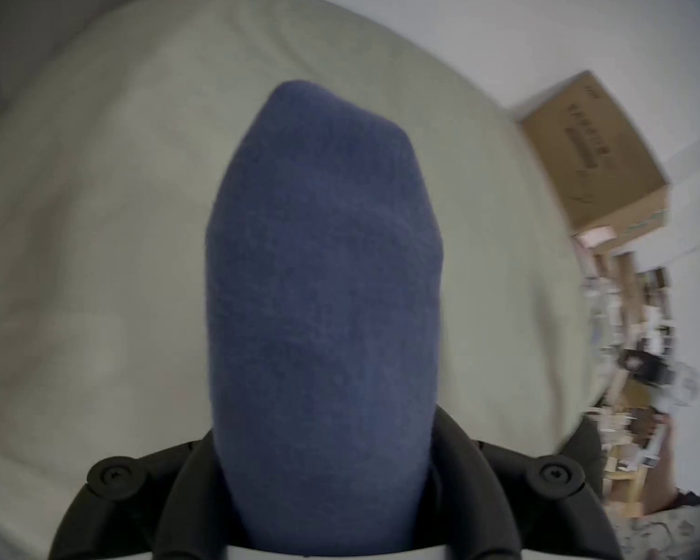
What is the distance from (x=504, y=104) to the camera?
2.818 ft

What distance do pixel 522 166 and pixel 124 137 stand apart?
0.91m

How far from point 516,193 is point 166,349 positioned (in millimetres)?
685

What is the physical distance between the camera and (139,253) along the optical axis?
15.5 cm

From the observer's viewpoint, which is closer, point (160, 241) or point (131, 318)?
point (131, 318)

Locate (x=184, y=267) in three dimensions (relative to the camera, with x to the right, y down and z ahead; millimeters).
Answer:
(-124, -8, 171)

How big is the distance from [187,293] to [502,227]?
476 mm

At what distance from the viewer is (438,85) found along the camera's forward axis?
1.742 feet

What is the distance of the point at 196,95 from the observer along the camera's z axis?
20.9 cm

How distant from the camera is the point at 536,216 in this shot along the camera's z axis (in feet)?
1.81

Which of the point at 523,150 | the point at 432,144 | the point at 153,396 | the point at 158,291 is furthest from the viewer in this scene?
the point at 523,150

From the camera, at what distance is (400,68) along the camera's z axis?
1.516ft

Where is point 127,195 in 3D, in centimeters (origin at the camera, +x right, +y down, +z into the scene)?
(-18.4, -6.8, 15.7)

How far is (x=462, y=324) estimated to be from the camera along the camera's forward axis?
0.29 m

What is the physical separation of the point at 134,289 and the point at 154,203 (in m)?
0.07

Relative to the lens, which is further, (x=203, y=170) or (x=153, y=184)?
(x=203, y=170)

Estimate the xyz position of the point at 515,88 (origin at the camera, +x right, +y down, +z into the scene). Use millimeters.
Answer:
(715, -793, 766)

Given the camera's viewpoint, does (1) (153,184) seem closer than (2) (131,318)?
No

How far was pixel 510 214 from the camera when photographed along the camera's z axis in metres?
0.45

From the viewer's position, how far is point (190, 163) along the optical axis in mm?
191

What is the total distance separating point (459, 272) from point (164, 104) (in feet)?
1.30

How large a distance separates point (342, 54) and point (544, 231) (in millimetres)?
619

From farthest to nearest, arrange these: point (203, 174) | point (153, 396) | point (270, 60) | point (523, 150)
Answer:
point (523, 150), point (270, 60), point (203, 174), point (153, 396)
